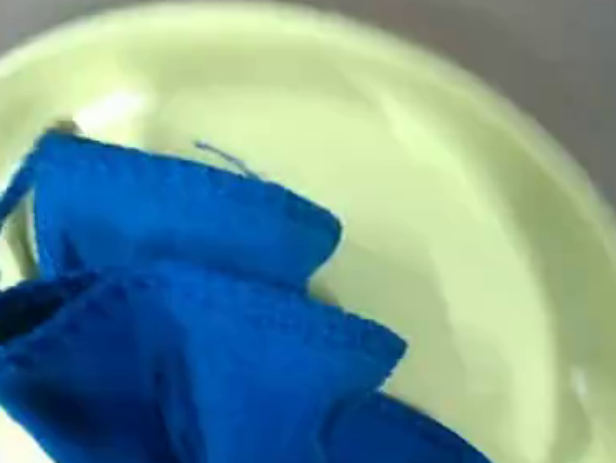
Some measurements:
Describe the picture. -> A crumpled blue cloth with stitched edges and a loose thread lies on a pale yellow-green plate or shallow dish.
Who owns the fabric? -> The photo doesn't show who owns it, so I can't tell.
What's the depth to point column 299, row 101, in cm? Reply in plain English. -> Close to 13.2 centimetres.
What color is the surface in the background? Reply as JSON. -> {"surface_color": "grayish brown"}
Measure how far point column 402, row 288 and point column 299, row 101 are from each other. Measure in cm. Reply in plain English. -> Somewhere around 4.6 centimetres.
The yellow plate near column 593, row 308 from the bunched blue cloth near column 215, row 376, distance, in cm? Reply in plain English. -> I get 8.0 centimetres.
